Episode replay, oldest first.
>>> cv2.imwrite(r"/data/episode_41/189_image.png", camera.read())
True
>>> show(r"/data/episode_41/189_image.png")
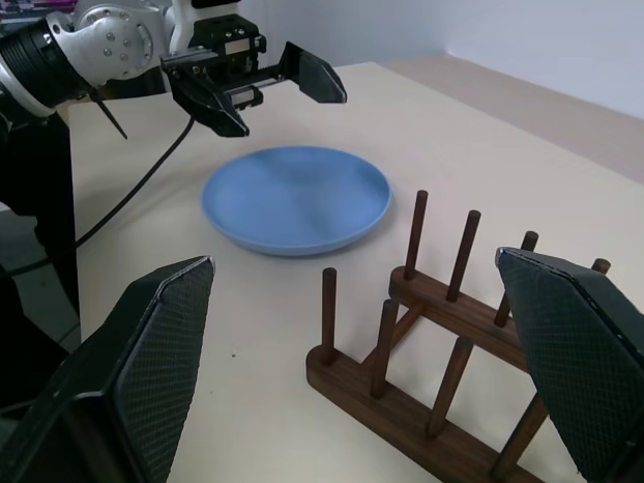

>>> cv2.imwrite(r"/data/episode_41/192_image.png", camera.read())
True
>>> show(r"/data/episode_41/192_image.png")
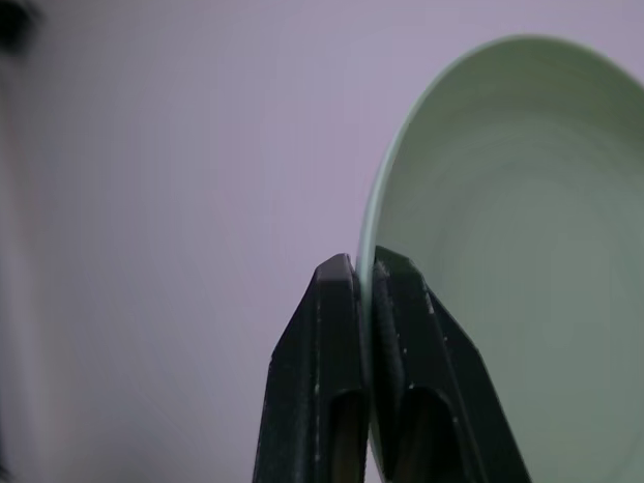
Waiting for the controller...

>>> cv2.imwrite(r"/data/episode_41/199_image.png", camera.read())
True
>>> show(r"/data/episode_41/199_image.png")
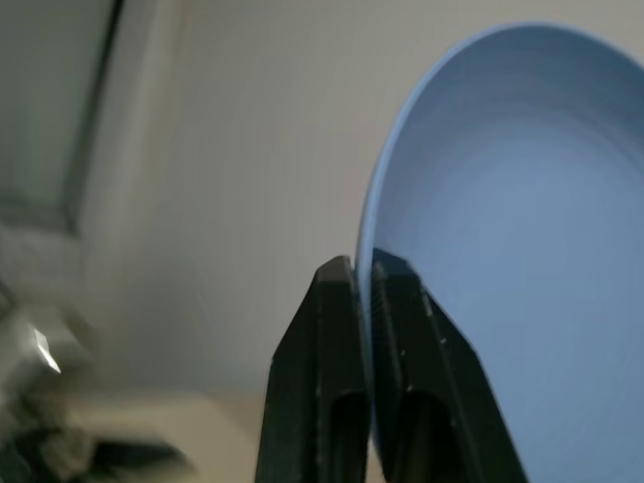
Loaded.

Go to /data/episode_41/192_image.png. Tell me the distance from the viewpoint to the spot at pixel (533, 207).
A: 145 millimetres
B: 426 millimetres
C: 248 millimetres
A: 145 millimetres
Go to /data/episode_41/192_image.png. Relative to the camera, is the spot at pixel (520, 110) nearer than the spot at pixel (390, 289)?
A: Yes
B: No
B: No
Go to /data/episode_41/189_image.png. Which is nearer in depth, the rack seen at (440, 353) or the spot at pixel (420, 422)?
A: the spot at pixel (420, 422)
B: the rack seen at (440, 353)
A: the spot at pixel (420, 422)
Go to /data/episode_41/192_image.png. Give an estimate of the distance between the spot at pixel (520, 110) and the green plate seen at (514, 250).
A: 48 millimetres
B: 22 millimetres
A: 48 millimetres
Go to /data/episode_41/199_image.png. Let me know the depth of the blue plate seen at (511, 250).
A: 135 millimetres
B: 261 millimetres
A: 135 millimetres
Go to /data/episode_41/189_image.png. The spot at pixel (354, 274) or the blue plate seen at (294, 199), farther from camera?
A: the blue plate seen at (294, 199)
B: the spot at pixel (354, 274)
A: the blue plate seen at (294, 199)
